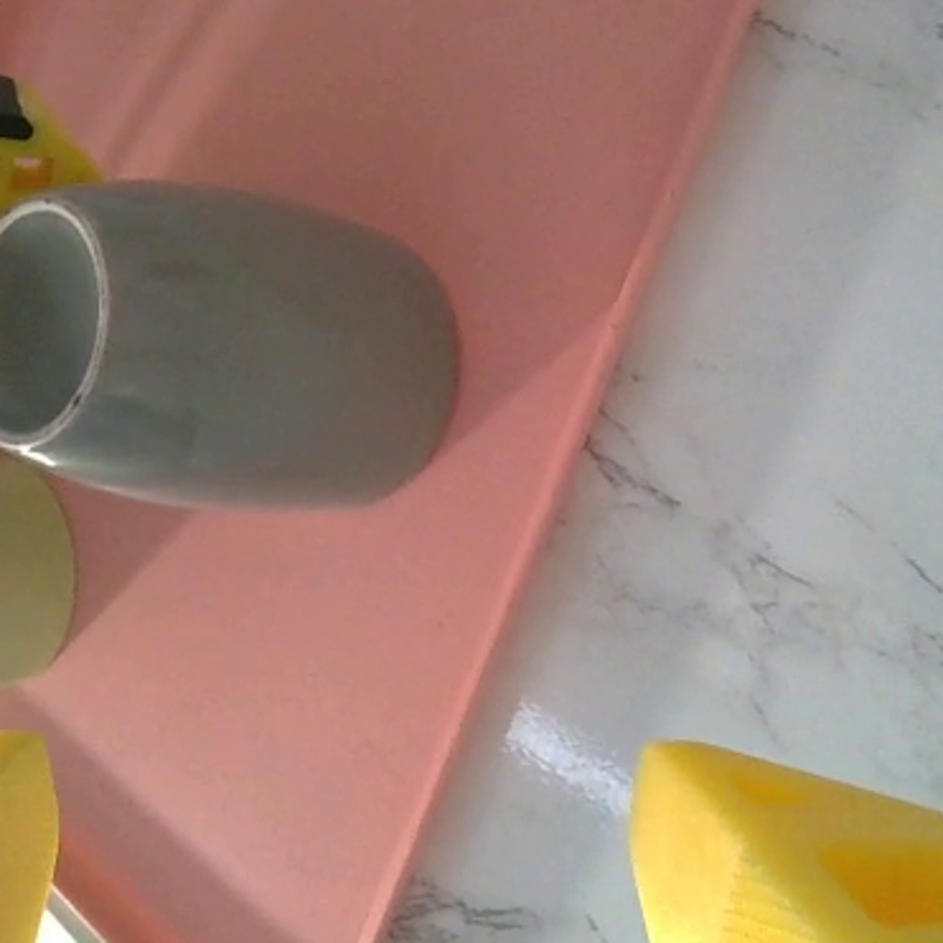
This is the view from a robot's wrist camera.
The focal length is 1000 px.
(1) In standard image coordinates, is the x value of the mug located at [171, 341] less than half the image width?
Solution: yes
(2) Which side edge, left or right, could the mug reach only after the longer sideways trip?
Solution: right
